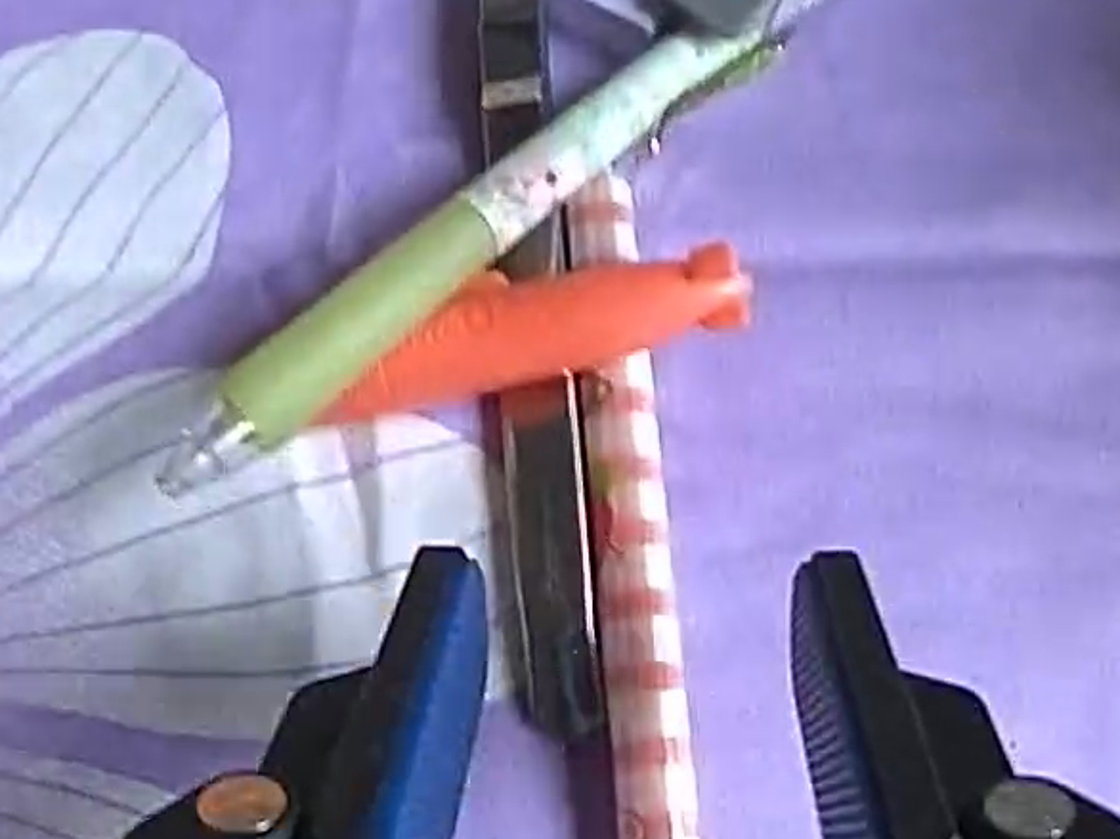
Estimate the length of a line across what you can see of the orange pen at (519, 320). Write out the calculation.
Actual size ~ 1.6 cm
Edge pixels: (505, 275), (542, 388)
Size in pixels = sqrt((542 - 505)**2 + (388 - 275)**2) = 119 px
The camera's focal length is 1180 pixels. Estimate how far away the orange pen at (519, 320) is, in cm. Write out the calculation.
Depth = focal length * actual size / size in pixels = 1180 * 1.6 / 119 = 15.9 cm
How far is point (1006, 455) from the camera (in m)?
0.169
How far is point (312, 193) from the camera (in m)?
0.177
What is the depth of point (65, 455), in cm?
15.2
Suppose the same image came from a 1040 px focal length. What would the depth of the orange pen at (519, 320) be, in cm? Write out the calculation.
Depth = focal length * actual size / size in pixels = 1040 * 1.6 / 119 = 14.0 cm
